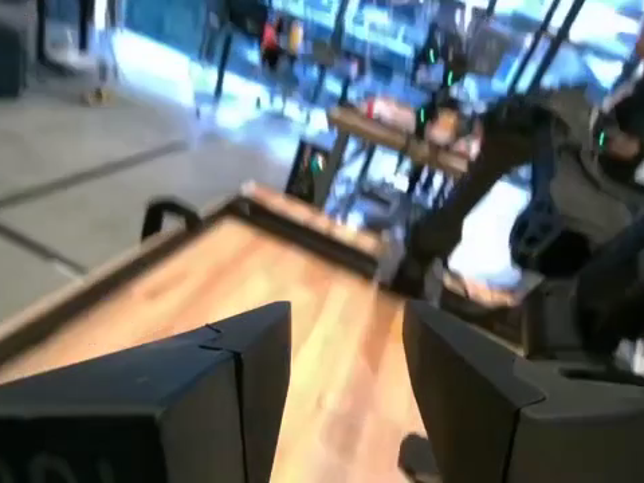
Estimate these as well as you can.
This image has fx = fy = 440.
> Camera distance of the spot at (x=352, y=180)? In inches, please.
124.7 in
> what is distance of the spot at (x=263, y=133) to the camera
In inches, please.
168.3 in
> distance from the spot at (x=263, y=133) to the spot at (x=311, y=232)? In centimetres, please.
361.2 cm
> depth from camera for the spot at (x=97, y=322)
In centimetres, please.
50.4 cm
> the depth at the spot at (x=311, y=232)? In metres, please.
0.862 m
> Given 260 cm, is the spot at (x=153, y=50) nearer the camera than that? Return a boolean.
False
